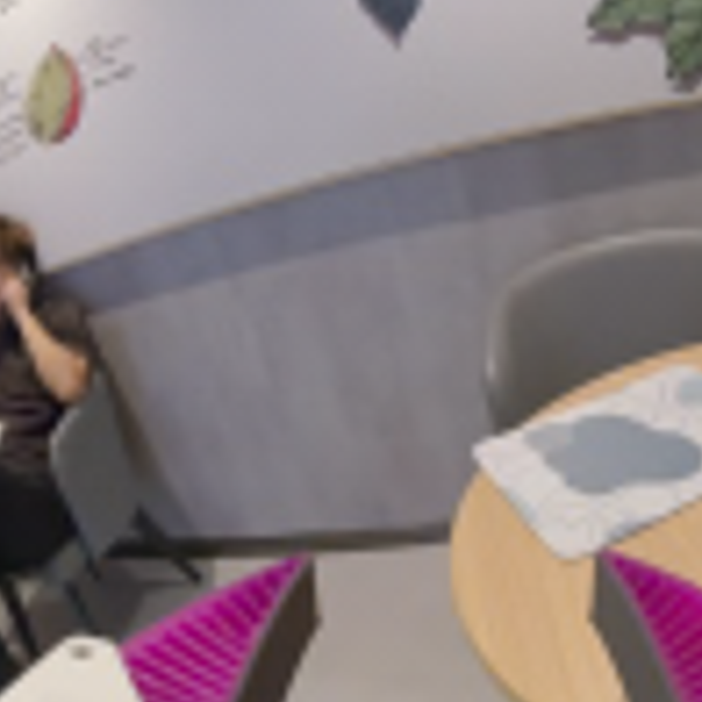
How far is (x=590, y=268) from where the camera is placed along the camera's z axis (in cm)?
122.4

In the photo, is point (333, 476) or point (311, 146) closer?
point (311, 146)

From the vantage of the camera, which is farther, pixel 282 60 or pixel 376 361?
pixel 376 361

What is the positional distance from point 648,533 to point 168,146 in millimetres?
1352

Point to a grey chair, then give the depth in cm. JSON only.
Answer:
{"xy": [641, 297], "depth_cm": 118.0}

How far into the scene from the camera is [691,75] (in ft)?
3.558

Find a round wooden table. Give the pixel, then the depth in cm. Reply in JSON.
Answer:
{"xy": [555, 633], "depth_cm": 35.9}

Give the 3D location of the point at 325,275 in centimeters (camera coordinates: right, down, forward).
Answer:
(-6.3, -17.9, 149.8)

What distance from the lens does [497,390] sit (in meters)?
1.009

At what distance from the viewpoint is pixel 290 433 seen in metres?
1.702

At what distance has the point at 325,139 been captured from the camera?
132.6 cm

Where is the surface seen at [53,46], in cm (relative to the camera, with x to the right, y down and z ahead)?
(-82.0, -77.6, 137.4)

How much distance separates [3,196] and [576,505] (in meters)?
1.720

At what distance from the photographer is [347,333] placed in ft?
5.069

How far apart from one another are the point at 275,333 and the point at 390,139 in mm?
572

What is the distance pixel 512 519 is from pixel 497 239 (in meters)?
0.979

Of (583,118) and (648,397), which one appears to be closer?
(648,397)

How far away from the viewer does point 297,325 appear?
1568 mm

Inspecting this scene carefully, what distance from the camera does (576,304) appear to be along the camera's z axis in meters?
1.218
